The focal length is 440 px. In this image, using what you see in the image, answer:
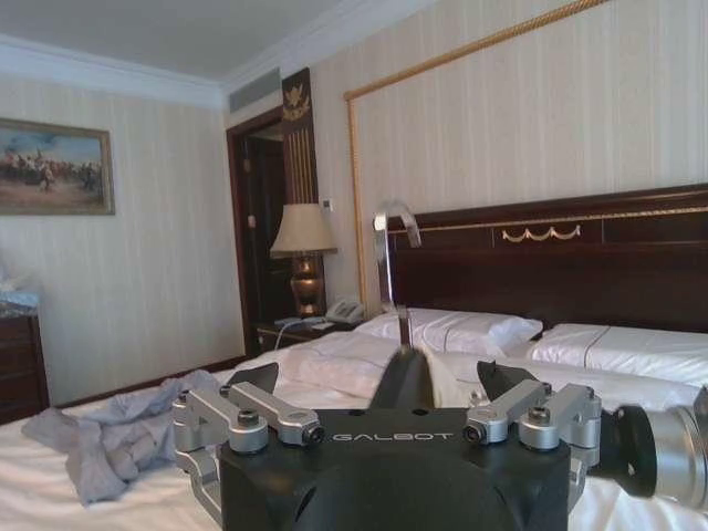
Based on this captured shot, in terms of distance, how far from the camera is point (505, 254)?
6.781 ft

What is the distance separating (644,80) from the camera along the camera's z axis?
5.418 ft

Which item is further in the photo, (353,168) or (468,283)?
(353,168)

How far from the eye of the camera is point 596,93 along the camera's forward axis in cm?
176.9

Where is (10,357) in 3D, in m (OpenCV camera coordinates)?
(-1.922, 0.479, 2.397)

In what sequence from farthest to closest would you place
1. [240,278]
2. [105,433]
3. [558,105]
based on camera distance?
[240,278], [558,105], [105,433]

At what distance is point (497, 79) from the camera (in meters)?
2.052

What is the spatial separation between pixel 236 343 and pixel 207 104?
6.855 feet

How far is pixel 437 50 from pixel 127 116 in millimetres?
2362

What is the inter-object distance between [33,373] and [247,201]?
2011mm

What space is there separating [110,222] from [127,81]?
1080 millimetres

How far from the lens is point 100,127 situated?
10.247 ft

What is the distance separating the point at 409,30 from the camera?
2.369 meters

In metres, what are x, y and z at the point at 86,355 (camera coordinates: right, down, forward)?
(-1.926, 0.600, 3.086)

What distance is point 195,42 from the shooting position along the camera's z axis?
2.984 meters

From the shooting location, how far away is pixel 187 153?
358.5 cm

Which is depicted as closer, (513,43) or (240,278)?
(513,43)
